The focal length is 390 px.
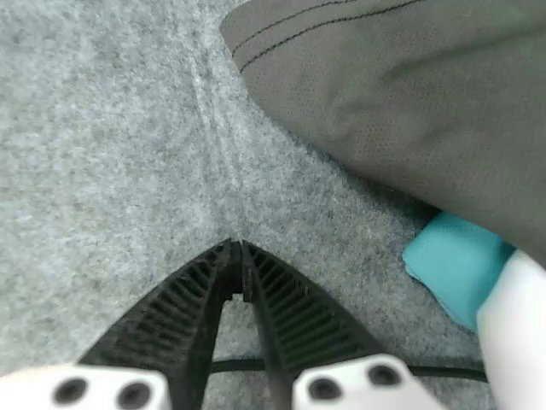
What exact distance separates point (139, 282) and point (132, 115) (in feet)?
0.188

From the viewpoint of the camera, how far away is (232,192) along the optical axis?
137 mm

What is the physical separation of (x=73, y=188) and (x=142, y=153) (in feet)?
0.084

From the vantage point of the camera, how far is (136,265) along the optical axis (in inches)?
5.27

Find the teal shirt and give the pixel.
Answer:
(448, 266)

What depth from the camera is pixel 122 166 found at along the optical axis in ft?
0.439

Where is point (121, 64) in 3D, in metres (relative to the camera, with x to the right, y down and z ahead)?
(-0.050, -0.046, 0.134)

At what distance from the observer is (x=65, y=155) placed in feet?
0.433

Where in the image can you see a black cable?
[444, 372]

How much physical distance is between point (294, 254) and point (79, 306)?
0.247 ft

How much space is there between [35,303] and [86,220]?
32 mm

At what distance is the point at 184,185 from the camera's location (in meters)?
0.135

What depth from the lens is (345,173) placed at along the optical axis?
5.57 inches

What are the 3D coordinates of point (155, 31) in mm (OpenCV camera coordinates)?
(-39, -58, 135)

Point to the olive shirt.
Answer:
(401, 95)

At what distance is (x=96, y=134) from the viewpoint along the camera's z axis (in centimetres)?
13.3

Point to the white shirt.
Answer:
(516, 328)

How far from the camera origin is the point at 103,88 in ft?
0.436
